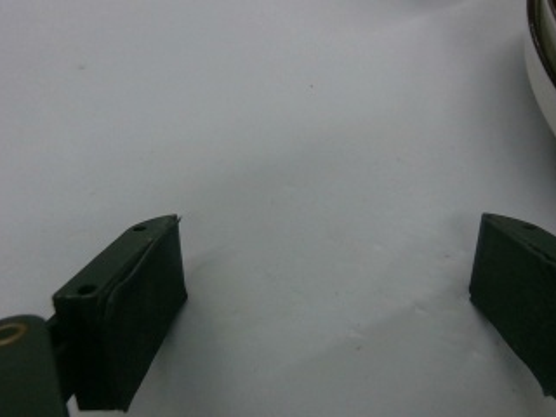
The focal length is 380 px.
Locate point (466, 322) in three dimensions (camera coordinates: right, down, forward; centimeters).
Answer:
(4.9, 3.0, 9.6)

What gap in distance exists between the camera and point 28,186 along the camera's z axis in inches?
4.95

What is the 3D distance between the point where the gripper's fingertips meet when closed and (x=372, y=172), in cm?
2.5

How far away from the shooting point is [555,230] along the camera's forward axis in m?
0.107

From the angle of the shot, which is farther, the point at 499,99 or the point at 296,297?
the point at 499,99

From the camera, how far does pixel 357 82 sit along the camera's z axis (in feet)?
0.459

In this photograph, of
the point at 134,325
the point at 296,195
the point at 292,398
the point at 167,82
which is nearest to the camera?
the point at 134,325

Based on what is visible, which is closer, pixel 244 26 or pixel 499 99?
pixel 499 99

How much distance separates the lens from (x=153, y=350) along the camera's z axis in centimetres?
7.7

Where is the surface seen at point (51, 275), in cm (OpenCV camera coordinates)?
(-6.4, 1.9, 11.0)

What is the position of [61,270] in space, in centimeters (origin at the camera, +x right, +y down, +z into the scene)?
(-6.2, 1.8, 11.1)

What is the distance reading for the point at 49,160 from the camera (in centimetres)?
13.0

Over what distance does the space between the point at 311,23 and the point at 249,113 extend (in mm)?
56

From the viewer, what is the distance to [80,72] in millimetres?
152

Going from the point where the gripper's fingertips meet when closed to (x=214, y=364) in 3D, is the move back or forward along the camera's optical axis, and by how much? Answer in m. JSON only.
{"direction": "back", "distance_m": 0.018}

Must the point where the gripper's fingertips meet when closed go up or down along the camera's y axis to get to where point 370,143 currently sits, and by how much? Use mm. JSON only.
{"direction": "up", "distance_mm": 30}

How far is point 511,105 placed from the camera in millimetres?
131

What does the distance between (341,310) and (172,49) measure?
0.122 m

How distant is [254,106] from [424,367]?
0.326 ft

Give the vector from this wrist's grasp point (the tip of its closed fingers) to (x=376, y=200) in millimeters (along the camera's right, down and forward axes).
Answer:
(15, -10, 2)

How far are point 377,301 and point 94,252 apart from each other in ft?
0.269

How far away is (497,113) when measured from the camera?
12.9 centimetres

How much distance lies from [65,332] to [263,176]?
0.074 meters

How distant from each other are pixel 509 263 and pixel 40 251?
124mm

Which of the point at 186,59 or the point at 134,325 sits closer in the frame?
the point at 134,325

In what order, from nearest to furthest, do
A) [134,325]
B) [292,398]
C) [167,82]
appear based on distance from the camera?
1. [134,325]
2. [292,398]
3. [167,82]

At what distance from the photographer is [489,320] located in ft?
0.313
